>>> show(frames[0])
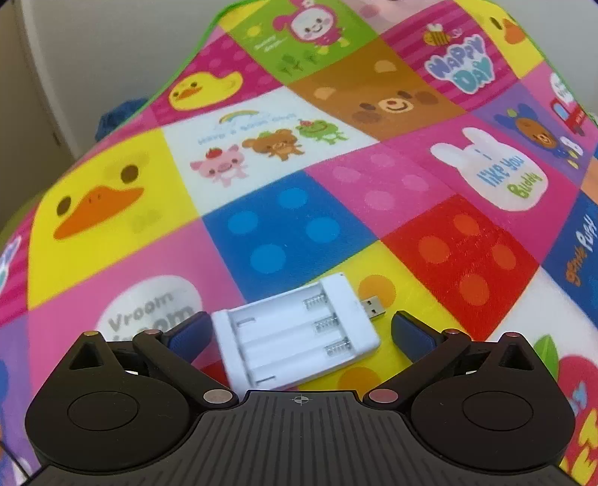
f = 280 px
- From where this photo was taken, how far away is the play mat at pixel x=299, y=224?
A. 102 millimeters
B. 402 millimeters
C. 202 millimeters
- C. 202 millimeters
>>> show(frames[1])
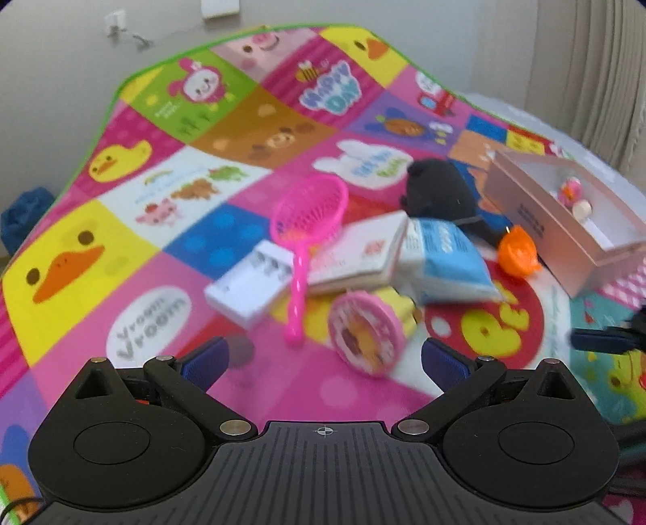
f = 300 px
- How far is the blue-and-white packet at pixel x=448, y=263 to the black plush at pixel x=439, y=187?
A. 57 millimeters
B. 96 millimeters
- B. 96 millimeters
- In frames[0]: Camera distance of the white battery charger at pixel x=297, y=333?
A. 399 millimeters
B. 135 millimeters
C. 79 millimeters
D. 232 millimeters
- B. 135 millimeters
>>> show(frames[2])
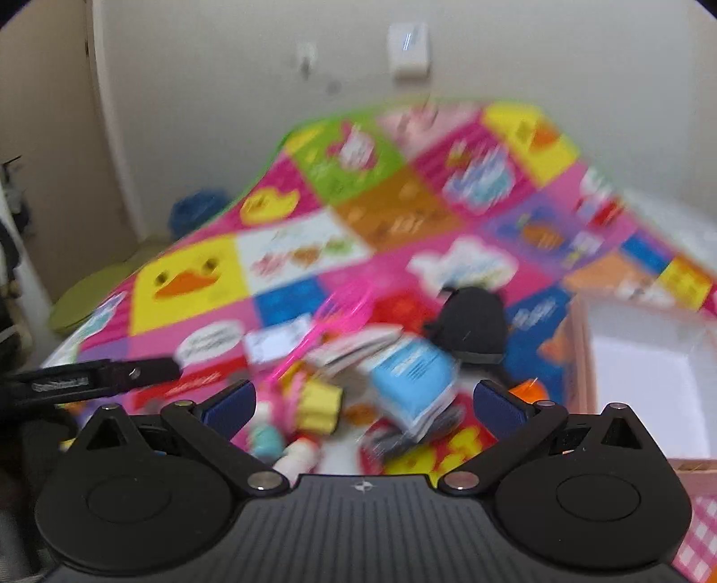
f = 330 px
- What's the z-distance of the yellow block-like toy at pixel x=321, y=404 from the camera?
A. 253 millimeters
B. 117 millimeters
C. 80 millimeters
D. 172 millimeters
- A. 253 millimeters
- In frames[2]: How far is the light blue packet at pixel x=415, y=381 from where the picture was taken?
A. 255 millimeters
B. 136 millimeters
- A. 255 millimeters
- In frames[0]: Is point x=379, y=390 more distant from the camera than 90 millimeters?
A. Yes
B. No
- B. No
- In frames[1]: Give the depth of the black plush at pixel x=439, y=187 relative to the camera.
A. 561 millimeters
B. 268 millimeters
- B. 268 millimeters
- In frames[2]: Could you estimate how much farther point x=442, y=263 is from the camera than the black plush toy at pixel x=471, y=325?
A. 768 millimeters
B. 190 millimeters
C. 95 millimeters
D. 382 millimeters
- B. 190 millimeters
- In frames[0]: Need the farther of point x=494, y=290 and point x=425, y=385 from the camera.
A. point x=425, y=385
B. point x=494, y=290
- B. point x=494, y=290
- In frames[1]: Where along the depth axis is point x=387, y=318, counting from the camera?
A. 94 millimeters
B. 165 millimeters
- B. 165 millimeters
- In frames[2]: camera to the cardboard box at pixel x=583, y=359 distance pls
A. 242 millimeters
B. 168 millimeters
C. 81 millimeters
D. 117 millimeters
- A. 242 millimeters
